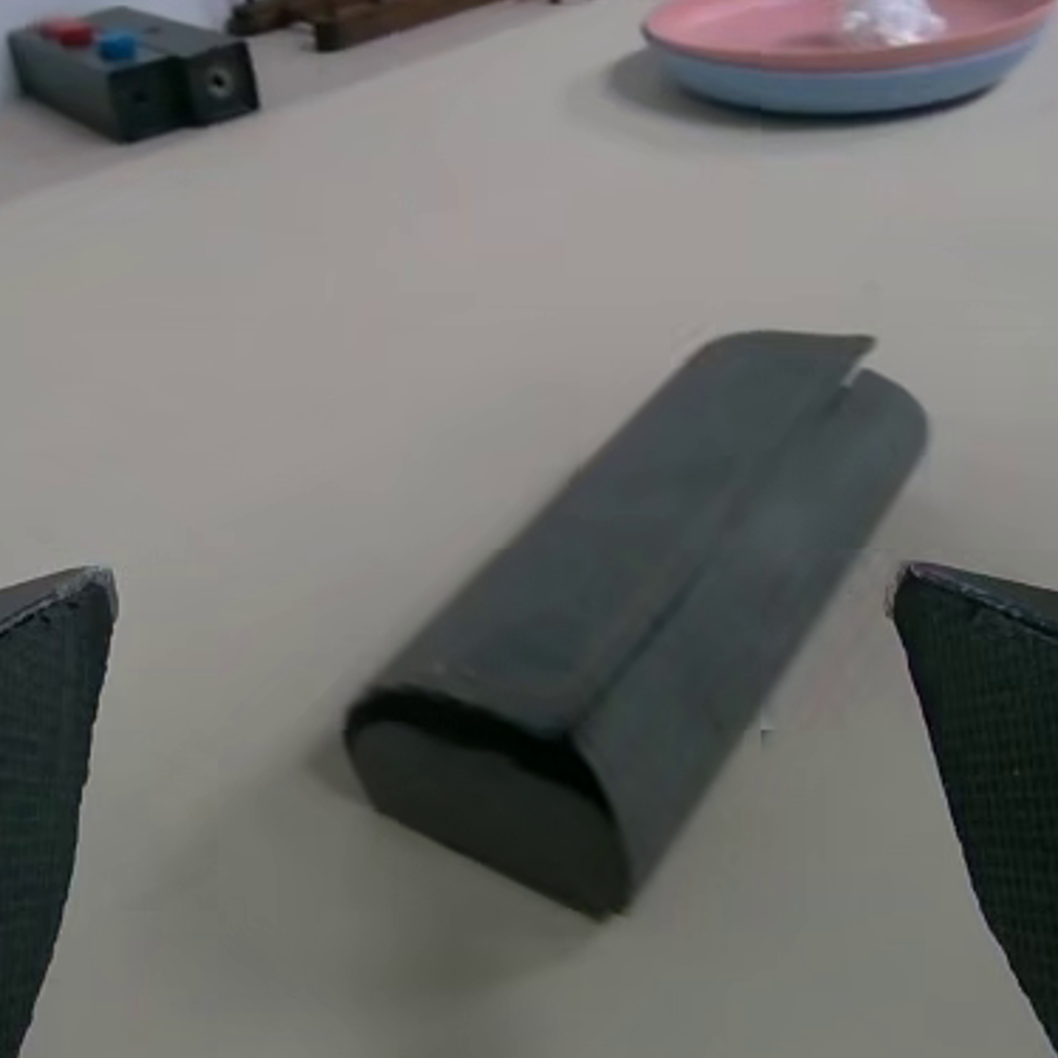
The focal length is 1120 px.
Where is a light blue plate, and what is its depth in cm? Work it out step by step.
Pixel: (917, 86)
Edge pixels: (678, 81), (1009, 71)
Size in pixels = √((1009 - 678)² + (81 - 71)²) = 331 px
True size ≈ 14.5 cm
Distance from the camera = focal length · true size / size in pixels = 1120 · 14.5 / 331 = 49.1 cm
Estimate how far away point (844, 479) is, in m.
0.247
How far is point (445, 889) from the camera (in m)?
0.195
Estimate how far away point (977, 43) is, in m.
0.472
